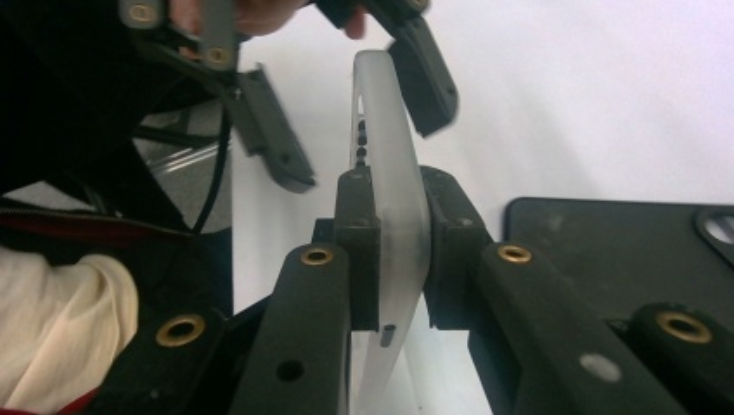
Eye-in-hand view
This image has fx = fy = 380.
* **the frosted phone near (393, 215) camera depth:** 89 mm
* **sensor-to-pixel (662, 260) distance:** 204 mm
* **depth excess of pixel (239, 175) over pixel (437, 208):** 257 mm
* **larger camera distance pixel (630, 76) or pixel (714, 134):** pixel (630, 76)
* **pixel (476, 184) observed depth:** 271 mm
